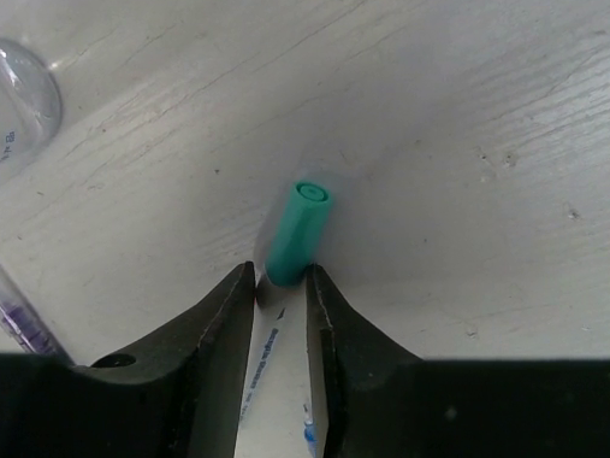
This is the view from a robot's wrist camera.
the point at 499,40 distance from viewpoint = 105 millimeters
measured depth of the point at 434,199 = 127 millimeters
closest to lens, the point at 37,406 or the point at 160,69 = the point at 37,406
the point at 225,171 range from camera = 138 millimeters
